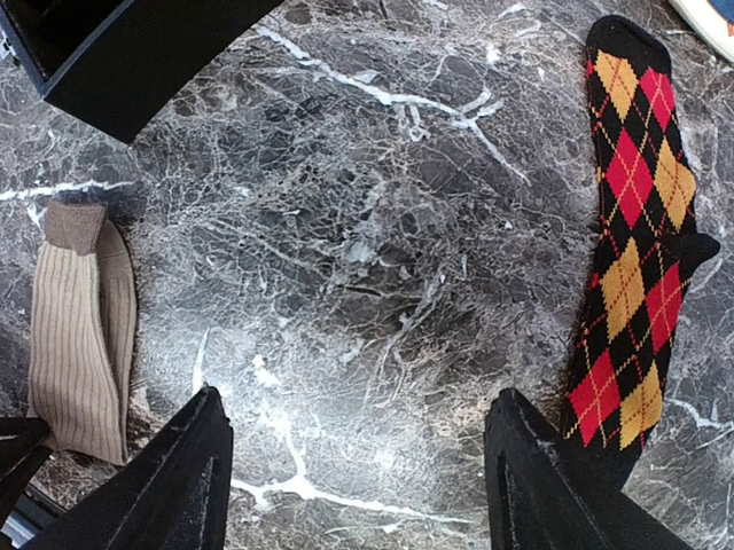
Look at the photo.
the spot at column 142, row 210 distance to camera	20 cm.
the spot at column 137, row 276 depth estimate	20 cm.
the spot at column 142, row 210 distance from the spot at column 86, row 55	9 cm.
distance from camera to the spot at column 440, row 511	19 cm.
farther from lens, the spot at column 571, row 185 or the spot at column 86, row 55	The spot at column 571, row 185.
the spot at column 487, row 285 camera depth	19 cm.
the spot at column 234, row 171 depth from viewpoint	20 cm.
